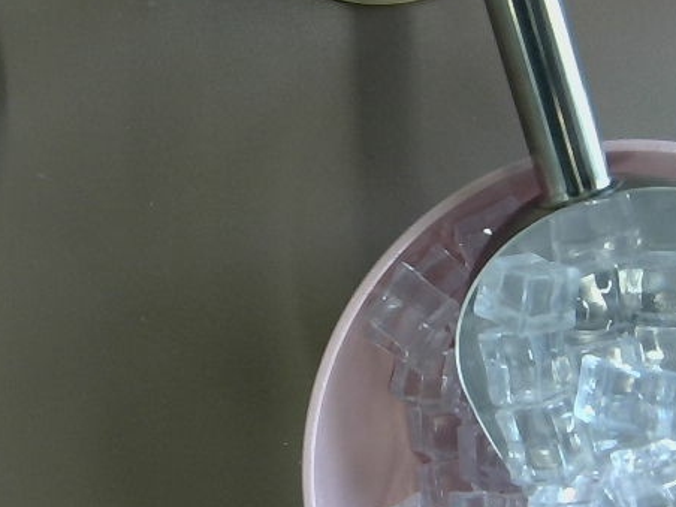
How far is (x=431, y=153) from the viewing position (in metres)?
0.310

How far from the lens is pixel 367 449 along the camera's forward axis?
0.276 metres

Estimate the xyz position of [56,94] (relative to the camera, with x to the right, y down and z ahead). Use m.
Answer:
(-0.127, -0.072, 0.308)

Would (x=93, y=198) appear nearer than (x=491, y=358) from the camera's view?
No

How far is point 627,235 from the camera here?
0.213 metres

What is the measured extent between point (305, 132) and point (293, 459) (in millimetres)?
147

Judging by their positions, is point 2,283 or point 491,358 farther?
point 2,283

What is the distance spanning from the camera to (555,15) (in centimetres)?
17.9

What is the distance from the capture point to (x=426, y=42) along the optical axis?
310 millimetres

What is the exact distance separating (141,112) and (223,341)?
0.359ft

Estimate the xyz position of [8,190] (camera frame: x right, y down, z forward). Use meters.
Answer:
(-0.149, -0.028, 0.308)

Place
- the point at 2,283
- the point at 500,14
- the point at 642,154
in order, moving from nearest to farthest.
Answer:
the point at 500,14 → the point at 642,154 → the point at 2,283

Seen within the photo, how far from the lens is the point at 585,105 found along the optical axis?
187 mm

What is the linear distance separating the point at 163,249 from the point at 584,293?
180 millimetres

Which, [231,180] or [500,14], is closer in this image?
[500,14]

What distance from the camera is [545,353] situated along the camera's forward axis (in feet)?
0.730

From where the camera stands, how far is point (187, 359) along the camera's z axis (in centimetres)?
30.9

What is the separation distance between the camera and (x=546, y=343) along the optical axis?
0.222m

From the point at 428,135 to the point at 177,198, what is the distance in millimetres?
116

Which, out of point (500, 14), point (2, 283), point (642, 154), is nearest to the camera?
point (500, 14)

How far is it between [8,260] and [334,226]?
5.82 inches

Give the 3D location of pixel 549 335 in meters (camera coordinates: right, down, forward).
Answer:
(0.067, 0.026, 0.222)

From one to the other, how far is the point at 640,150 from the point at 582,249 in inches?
1.33
